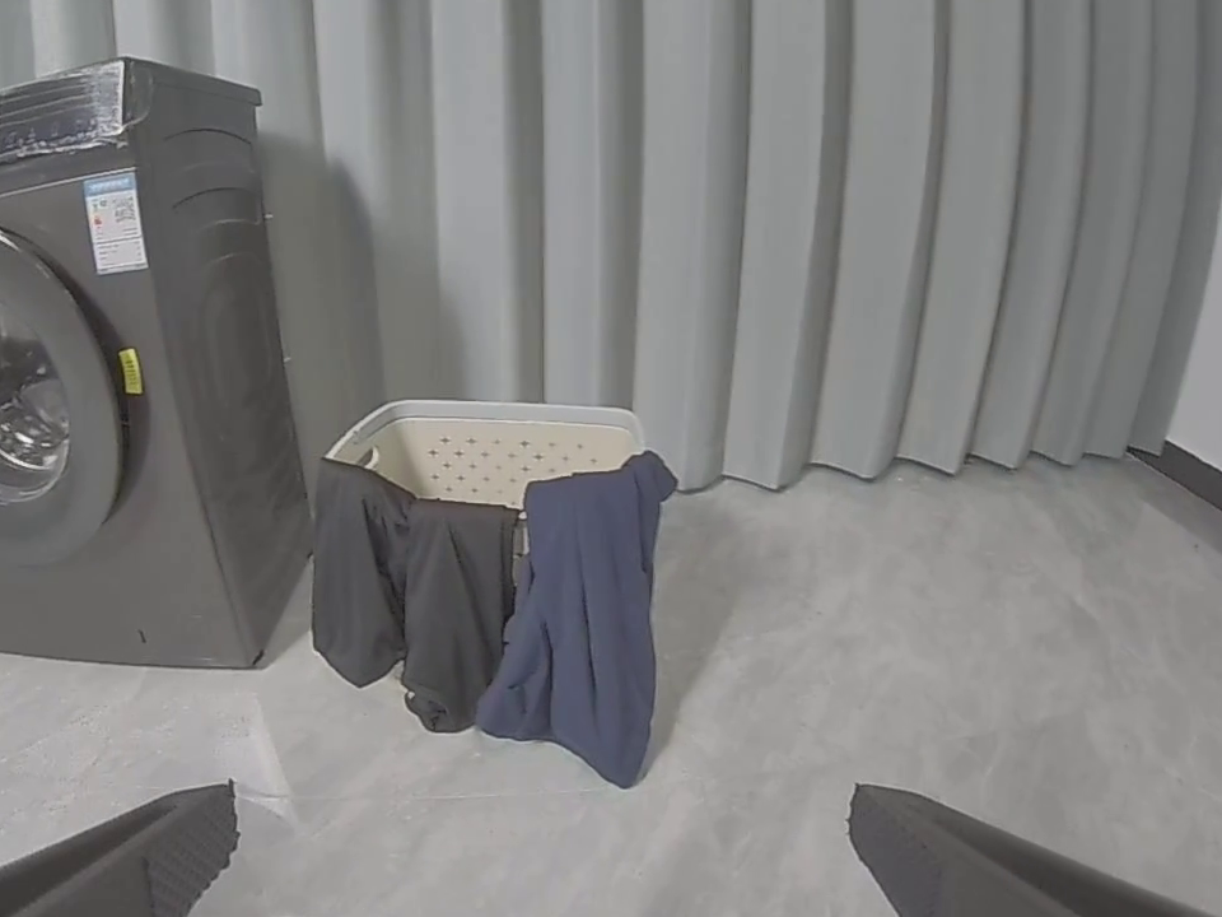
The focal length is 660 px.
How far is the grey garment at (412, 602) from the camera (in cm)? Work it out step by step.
Real span ≈ 23.7 cm
Edges: (313, 578), (505, 626)
Span in pixels = √((505 - 313)² + (626 - 578)²) = 198 px
Depth = focal length × real span / span in pixels = 660 × 23.7 / 198 = 79.0 cm
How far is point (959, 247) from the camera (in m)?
1.23
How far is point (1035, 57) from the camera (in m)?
1.06
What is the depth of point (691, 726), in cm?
82.1
